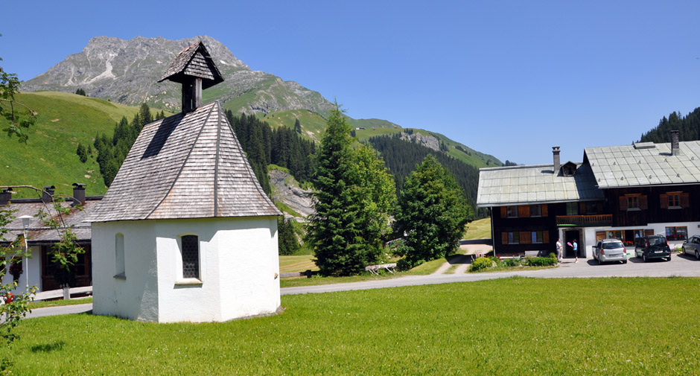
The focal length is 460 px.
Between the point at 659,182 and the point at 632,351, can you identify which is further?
the point at 659,182

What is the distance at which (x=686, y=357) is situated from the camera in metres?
10.5

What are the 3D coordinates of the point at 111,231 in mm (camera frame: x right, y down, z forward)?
(-9743, 1794, 18766)

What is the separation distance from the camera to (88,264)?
31266mm

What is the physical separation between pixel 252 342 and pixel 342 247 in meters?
25.1

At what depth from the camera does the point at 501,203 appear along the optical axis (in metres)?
44.5

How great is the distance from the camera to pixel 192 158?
18.0 meters

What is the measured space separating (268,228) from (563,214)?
1369 inches

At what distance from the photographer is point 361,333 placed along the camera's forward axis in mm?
14062

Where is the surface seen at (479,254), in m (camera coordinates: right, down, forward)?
(12.27, 6.26, 43.41)

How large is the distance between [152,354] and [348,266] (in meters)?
26.8

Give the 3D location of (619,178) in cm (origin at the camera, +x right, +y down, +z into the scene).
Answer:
(2397, -86, 4081)

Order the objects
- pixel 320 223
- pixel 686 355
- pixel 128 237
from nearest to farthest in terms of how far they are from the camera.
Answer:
pixel 686 355 < pixel 128 237 < pixel 320 223

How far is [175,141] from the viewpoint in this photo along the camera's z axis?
19750mm

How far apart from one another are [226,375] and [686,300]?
17.3 m

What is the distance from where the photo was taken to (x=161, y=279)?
16.5 meters

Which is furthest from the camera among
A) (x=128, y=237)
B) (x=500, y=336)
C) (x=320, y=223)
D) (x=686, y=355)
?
(x=320, y=223)

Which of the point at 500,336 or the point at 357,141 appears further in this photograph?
the point at 357,141

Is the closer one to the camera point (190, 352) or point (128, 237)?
point (190, 352)

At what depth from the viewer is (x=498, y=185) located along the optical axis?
156 feet

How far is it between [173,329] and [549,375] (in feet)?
38.0

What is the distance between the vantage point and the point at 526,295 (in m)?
20.3

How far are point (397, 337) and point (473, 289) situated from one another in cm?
1104
